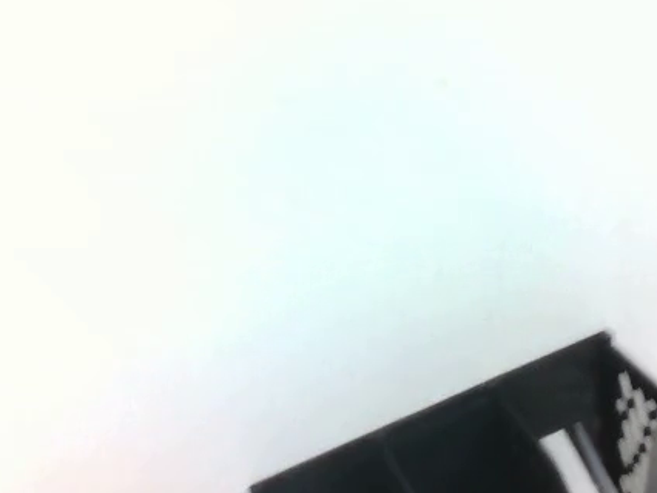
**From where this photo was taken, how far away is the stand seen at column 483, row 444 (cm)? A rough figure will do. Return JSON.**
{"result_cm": 62}

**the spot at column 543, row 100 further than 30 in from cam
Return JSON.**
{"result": false}

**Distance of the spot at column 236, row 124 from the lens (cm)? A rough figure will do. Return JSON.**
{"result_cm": 49}

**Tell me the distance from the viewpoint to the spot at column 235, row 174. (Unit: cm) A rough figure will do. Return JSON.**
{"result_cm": 50}

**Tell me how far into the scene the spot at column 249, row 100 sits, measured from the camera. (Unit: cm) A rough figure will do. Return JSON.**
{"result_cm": 49}

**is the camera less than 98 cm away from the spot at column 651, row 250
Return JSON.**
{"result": true}

